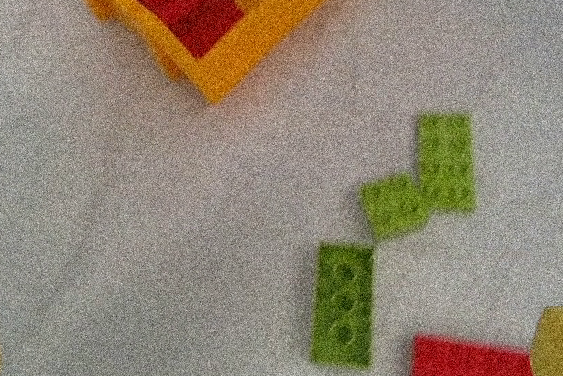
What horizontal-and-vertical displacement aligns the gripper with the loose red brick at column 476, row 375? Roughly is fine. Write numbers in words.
right eleven centimetres, down fifteen centimetres
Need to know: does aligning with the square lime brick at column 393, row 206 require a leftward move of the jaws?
no
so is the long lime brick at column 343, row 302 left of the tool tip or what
no
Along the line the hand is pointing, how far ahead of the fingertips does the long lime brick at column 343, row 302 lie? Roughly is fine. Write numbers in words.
fifteen centimetres
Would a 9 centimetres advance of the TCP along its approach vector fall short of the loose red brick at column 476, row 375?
yes
